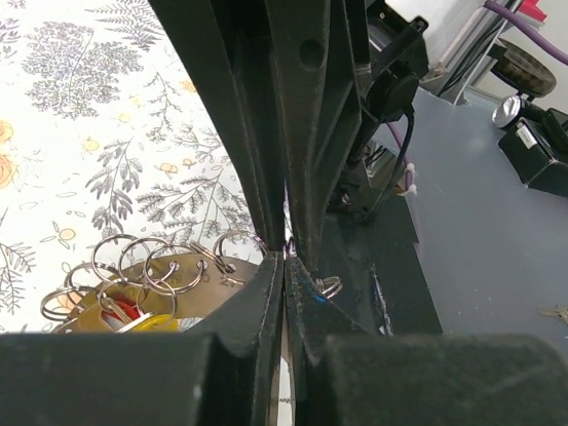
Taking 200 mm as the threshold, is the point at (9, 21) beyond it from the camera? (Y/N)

Y

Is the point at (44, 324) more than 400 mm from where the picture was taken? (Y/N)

N

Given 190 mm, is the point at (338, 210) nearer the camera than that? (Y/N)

N

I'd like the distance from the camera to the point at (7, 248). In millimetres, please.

About 244 mm

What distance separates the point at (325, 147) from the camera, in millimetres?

About 164 mm

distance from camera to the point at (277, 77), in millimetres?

About 134 mm

